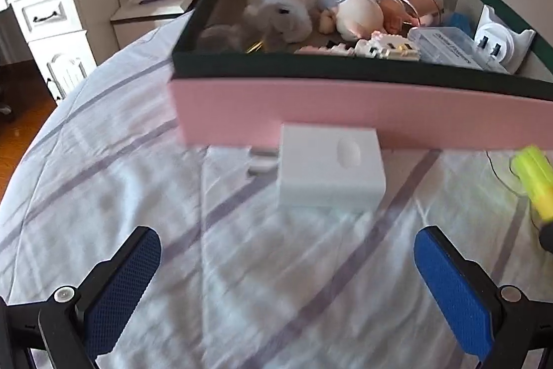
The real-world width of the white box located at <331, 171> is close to 2.0 in.
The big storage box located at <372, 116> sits 6.0 in from the camera.
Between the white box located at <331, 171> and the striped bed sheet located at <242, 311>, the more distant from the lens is the white box.
